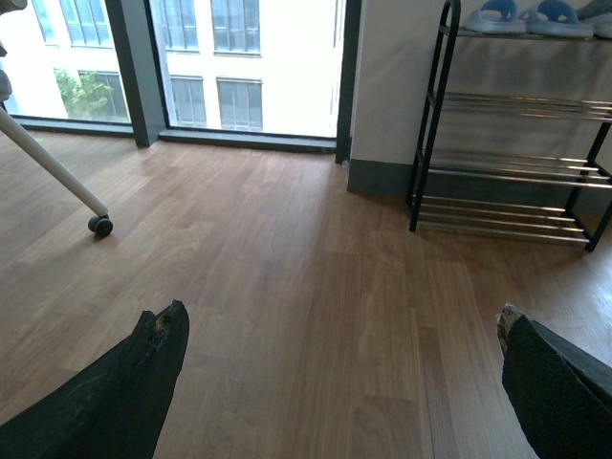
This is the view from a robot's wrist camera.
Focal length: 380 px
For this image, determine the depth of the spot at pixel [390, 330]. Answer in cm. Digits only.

75.3

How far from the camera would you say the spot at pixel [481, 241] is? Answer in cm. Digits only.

102.3

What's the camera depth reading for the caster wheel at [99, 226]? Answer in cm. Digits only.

102.9

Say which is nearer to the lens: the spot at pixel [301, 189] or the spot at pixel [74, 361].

spot at pixel [74, 361]

